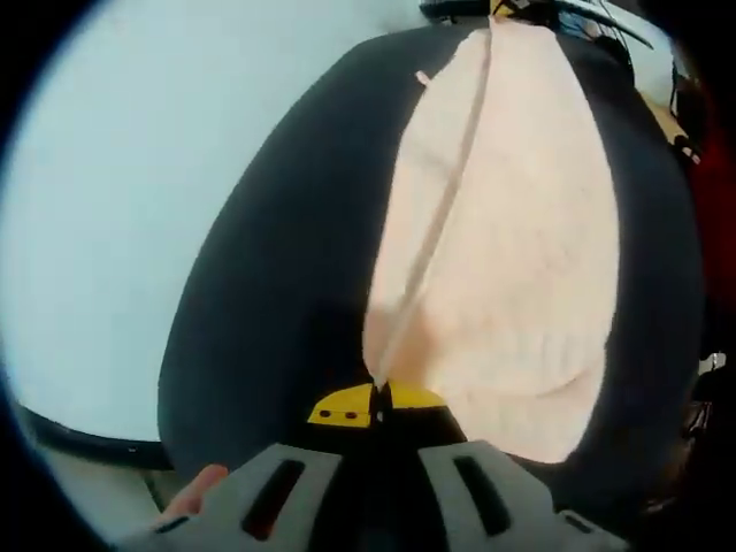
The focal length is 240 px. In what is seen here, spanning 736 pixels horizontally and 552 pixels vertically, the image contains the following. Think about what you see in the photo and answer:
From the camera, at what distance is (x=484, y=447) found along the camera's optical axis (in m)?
0.052

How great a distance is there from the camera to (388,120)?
24.8 cm

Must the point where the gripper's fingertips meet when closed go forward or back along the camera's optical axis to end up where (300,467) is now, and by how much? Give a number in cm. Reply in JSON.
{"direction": "back", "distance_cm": 7.4}

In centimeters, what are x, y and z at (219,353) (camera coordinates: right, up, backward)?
(-19.4, -9.5, -24.9)

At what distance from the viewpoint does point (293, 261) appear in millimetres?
232

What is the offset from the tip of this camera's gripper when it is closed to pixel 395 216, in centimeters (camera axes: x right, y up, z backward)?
(1.8, 9.7, -5.7)

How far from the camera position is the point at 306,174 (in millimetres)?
276

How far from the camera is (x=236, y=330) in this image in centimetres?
24.5

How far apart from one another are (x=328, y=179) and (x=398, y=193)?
10.5 centimetres

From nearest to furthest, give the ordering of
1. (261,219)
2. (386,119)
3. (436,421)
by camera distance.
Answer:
(436,421) → (386,119) → (261,219)

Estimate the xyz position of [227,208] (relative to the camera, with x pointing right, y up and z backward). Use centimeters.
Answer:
(-26.0, 12.2, -36.2)

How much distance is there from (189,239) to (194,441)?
1.126 feet

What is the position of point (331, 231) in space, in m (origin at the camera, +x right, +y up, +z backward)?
(-0.039, 0.043, -0.221)

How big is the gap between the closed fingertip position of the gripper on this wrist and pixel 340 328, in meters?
0.064

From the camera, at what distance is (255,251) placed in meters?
0.271

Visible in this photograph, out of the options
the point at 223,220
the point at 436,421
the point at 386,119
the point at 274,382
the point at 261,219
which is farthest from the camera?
the point at 223,220

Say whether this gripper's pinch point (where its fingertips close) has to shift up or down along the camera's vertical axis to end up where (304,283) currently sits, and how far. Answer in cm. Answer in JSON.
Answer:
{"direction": "up", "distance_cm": 4.5}

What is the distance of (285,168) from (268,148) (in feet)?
0.396

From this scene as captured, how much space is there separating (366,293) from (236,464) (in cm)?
26.0

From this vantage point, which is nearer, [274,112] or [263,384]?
[263,384]

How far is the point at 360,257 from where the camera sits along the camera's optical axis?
196 millimetres

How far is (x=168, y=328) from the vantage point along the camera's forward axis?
1.103 feet

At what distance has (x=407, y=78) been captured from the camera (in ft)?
0.893

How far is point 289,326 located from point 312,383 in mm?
58

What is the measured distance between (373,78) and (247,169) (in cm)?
28.1

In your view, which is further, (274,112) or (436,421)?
(274,112)

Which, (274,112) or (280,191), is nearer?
(280,191)
